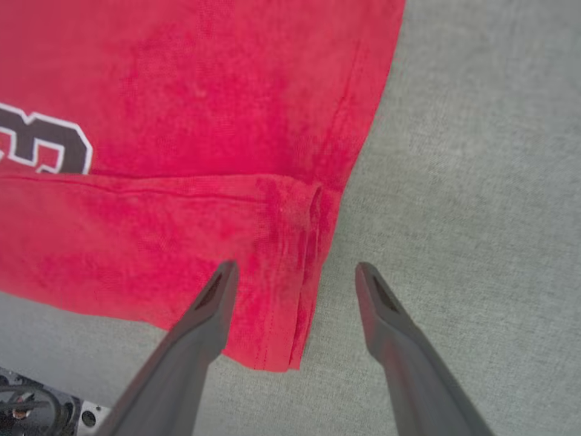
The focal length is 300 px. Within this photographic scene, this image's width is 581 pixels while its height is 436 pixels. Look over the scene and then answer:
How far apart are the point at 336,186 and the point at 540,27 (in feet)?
0.42

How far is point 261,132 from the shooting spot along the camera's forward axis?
0.15m

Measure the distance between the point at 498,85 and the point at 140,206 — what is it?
0.609 ft

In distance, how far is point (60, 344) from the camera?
17.8 centimetres

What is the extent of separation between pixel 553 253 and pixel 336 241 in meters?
0.11

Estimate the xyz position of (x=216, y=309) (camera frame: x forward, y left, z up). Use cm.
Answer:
(8.4, 2.1, -2.6)

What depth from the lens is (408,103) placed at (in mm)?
144

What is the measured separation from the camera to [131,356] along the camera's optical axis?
6.85 inches

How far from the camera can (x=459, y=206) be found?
0.477 ft

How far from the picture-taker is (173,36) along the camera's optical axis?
14.4 centimetres

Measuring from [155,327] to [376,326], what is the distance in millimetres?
136

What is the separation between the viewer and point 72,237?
0.16 meters

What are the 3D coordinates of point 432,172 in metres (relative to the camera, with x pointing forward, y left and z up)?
(0.146, -0.070, 0.022)

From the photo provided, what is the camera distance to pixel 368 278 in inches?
3.80

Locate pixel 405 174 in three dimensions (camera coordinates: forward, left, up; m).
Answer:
(0.147, -0.057, 0.022)

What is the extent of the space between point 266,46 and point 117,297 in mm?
151

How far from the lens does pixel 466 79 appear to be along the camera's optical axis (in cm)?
14.2

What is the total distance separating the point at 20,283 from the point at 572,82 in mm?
310
